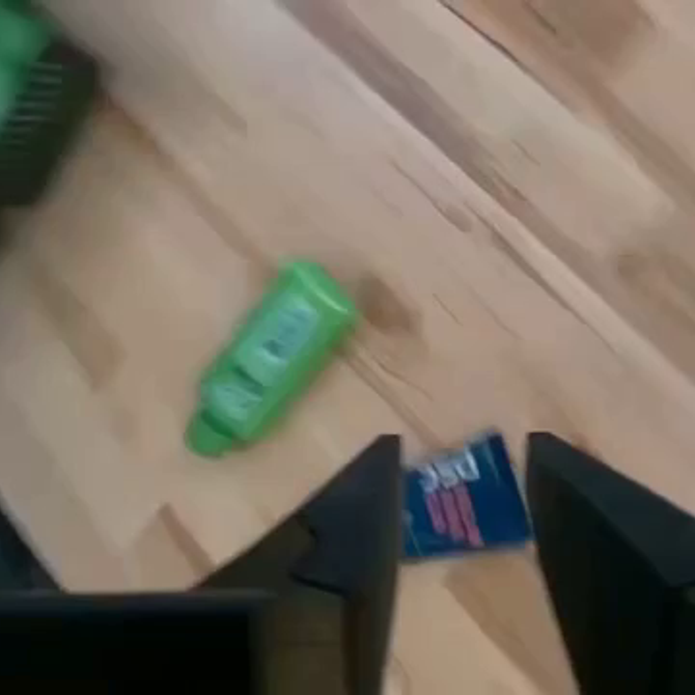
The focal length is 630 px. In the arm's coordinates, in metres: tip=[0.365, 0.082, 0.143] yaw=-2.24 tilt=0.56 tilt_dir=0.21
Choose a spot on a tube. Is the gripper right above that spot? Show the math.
Tube: pixel (271, 358)
Spot straight below the gripper: (607, 391)
Offset right in the image ≈ -0.133 m
Offset up in the image ≈ 0.011 m
Image right, in the arm's axes = (cos(yaw), sin(yaw)) = (cos(-2.24), sin(-2.24)) = (-0.620, -0.784)
Image up, in the arm's axes = (-sin(yaw), cos(yaw)) = (0.784, -0.620)
Move = offset right · image right + offset up · image up = -0.133 · (-0.620, -0.784) + 0.011 · (0.784, -0.620) = (0.091, 0.097) m
New position = tip + move = (0.365, 0.082) + (0.091, 0.097) = (0.456, 0.179) m
Length of the move = √(0.091² + 0.097²) = 0.133 m
Lined up (within 0.02 m)? 0.133 ≥ 0.02, so no
